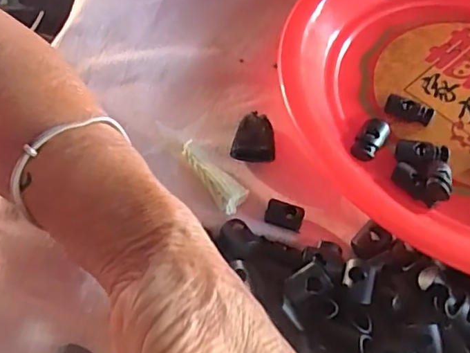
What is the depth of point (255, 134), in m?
0.296
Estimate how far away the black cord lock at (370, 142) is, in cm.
29.9
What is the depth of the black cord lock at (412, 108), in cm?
31.2
